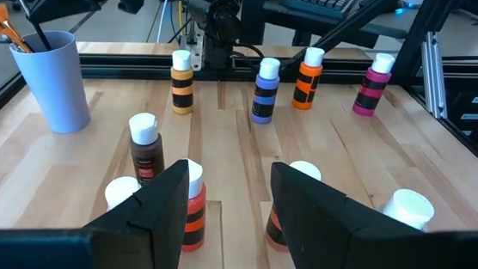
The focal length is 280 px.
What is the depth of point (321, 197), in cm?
7.5
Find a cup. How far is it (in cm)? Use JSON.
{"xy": [49, 68], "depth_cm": 33.8}
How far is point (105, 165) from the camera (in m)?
0.362
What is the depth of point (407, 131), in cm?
42.8
